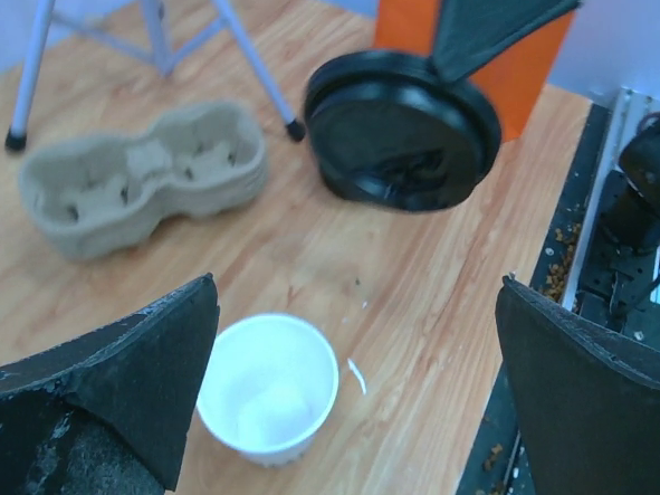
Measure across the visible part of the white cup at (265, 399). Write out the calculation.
True size ≈ 9.0 cm
Endpoints: (246, 457), (293, 316)
Size in pixels = sqrt((293 - 246)^2 + (457 - 316)^2) = 149 px
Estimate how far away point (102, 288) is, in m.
0.45
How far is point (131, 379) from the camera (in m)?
0.09
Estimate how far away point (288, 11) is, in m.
0.78
